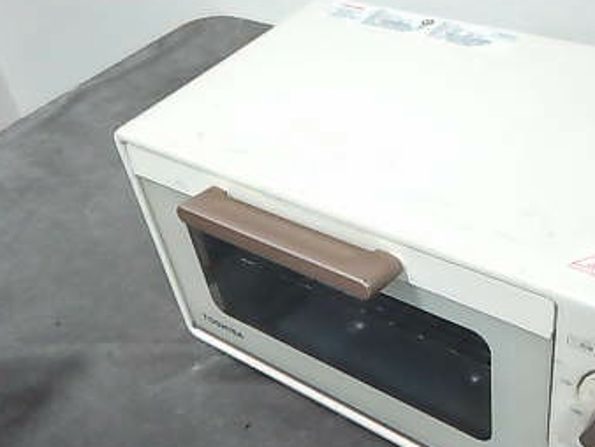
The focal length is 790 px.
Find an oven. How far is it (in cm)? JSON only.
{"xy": [493, 241], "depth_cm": 35.9}
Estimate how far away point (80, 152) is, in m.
0.88
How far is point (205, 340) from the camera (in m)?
0.61
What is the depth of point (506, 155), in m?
0.41
